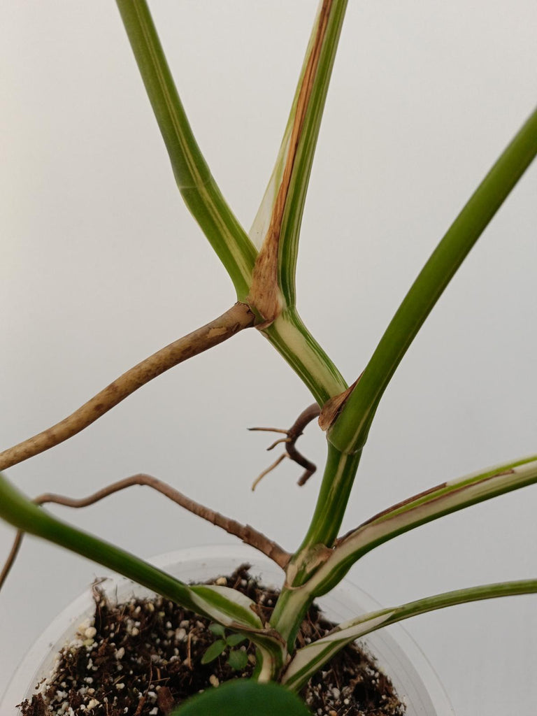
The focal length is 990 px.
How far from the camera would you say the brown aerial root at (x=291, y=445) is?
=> 268 mm
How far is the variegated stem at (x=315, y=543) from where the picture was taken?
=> 233 mm
